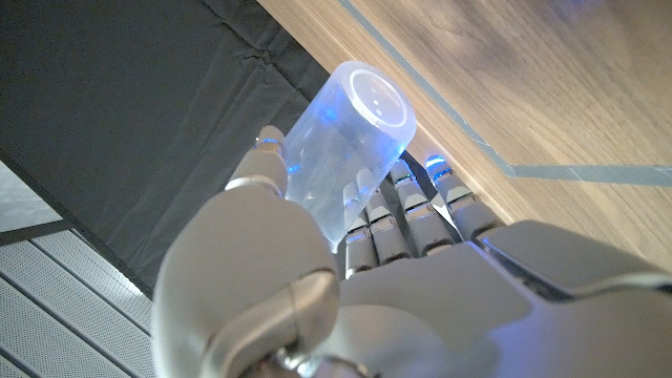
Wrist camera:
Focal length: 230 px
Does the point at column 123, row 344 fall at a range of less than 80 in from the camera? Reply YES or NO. YES
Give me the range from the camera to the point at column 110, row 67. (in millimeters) 646 mm
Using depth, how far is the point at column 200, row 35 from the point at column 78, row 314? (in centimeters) 143.5 cm
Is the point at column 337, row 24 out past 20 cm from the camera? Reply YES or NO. YES
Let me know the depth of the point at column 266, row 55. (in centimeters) 58.7 cm
